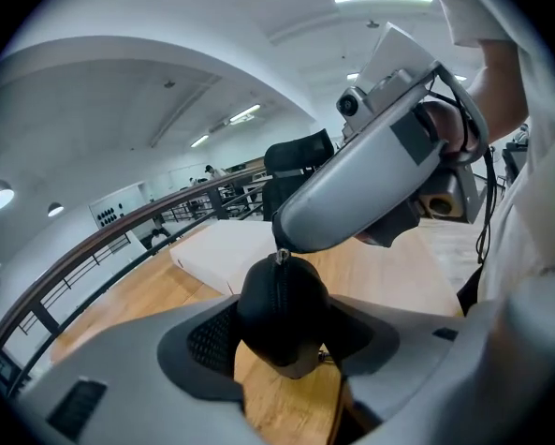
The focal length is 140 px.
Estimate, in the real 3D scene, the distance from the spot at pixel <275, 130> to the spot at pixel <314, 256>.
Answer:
4.665m or so.
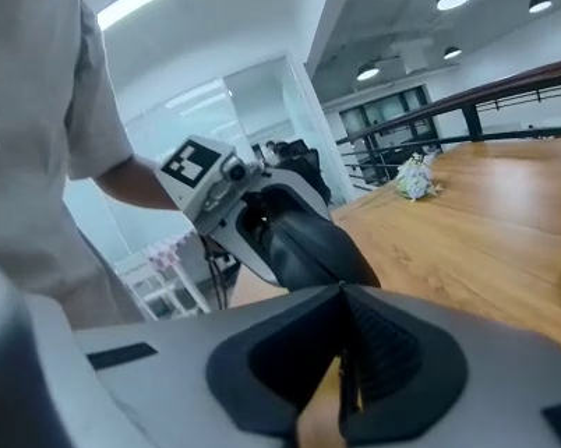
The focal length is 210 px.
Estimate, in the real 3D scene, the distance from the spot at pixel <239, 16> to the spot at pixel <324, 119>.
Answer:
1.781m or so.
